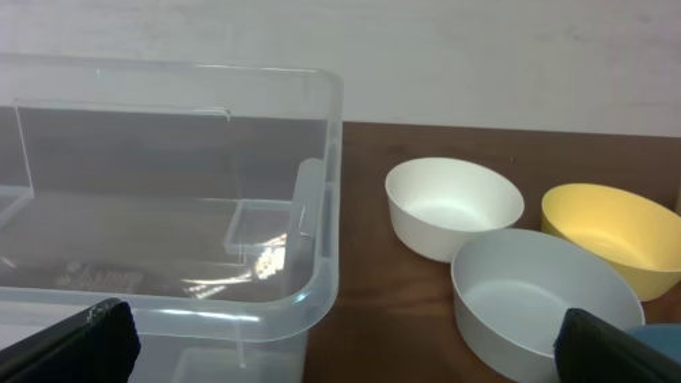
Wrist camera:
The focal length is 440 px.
the container near column 128, row 181 left-right relation to gripper = left
the yellow cup near column 623, row 227 sideways distance from gripper = 0.250 m to the right
jaw tips to the yellow cup near column 623, row 227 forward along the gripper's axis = 0.267 m
